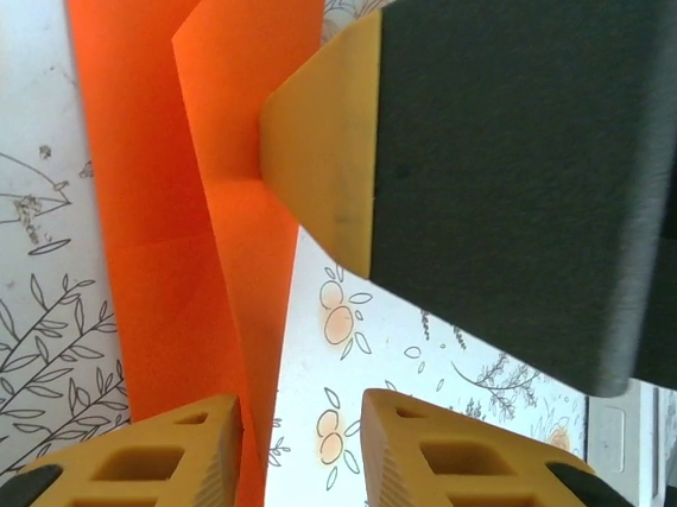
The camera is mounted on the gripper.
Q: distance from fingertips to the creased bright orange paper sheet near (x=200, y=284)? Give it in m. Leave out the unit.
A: 0.039
